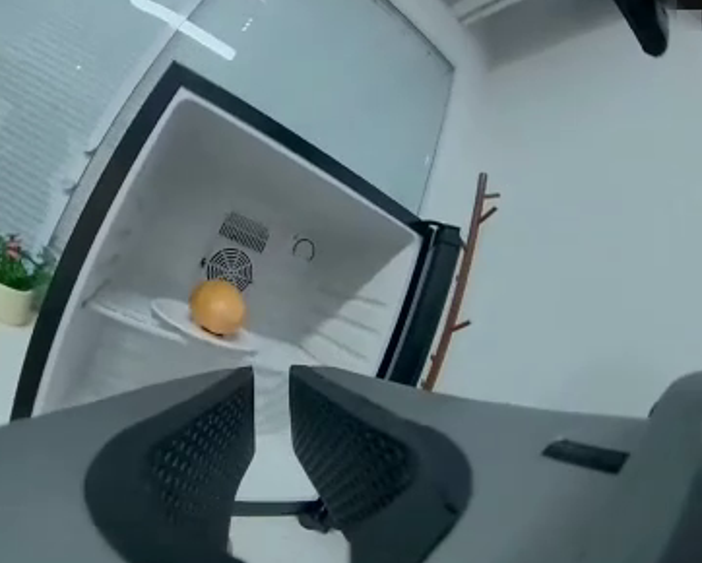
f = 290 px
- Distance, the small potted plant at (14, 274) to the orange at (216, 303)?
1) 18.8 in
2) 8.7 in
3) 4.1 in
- 1
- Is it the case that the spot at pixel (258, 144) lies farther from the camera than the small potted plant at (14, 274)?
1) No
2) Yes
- 1
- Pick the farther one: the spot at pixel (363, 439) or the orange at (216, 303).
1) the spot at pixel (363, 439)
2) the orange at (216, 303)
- 2
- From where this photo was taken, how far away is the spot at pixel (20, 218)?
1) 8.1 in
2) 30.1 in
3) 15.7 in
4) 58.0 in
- 3
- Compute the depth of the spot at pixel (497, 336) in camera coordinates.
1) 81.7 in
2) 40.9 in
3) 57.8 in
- 2
